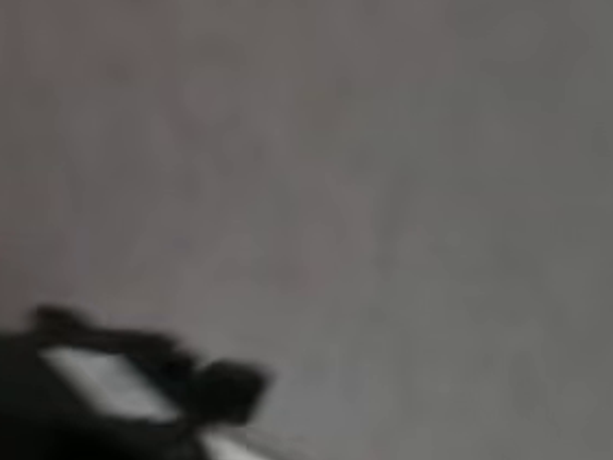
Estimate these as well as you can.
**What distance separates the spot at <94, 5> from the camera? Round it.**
The spot at <94, 5> sits about 88 centimetres away.

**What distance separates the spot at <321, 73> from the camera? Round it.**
The spot at <321, 73> sits about 74 centimetres away.

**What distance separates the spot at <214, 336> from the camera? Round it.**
The spot at <214, 336> sits about 81 centimetres away.

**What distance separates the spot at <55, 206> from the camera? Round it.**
The spot at <55, 206> sits about 92 centimetres away.

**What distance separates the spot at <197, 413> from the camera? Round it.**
The spot at <197, 413> sits about 37 centimetres away.

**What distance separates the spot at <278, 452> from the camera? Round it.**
The spot at <278, 452> sits about 78 centimetres away.

